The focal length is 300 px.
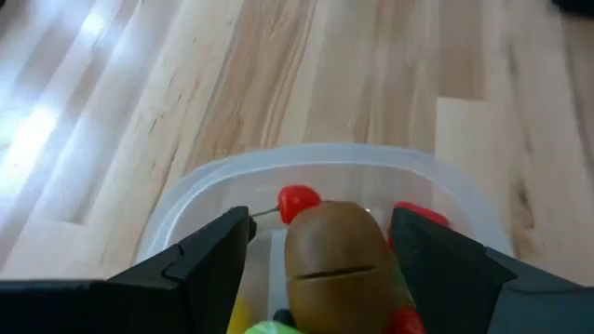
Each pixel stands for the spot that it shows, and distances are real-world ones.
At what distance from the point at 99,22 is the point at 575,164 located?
0.382m

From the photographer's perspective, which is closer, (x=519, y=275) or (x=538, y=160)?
(x=519, y=275)

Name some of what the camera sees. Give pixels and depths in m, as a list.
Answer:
- brown potato (336, 265): 0.121 m

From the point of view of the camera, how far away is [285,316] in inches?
4.93

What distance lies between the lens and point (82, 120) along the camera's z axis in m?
0.231

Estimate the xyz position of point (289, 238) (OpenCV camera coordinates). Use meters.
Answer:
(-0.004, 0.032, 0.136)

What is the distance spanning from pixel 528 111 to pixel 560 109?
0.070ft

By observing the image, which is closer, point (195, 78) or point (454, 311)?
point (454, 311)

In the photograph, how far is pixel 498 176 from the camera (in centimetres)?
18.3

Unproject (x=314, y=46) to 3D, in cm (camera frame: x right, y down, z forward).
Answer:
(1.3, -9.4, 23.6)

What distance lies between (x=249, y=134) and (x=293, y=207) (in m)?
0.079

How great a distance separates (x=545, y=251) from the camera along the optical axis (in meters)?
0.165

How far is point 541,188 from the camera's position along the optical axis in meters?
0.178

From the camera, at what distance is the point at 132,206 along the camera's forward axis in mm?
203

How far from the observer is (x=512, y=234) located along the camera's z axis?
0.170 m

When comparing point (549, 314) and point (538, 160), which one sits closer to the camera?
point (549, 314)

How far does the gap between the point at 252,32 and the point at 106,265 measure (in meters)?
0.202

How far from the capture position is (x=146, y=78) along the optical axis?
0.786 ft
